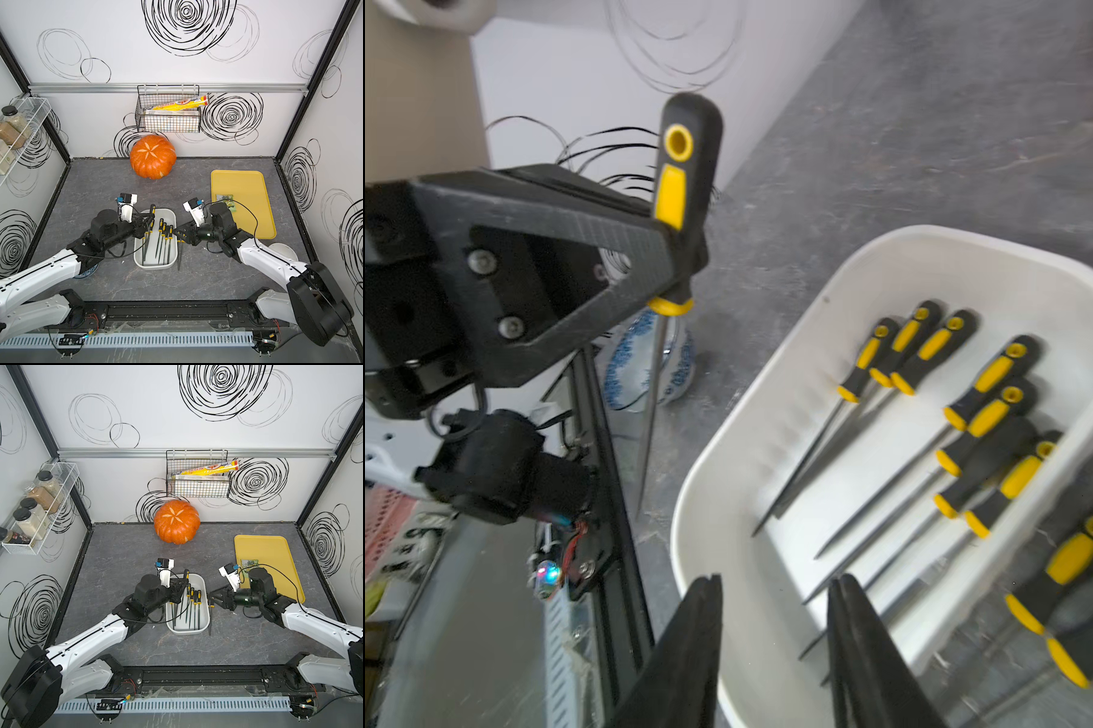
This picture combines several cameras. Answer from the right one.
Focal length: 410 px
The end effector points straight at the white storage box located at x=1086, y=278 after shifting 13.0 centimetres right and 4.1 centimetres up.
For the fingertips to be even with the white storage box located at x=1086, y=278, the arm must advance 10.6 centimetres.
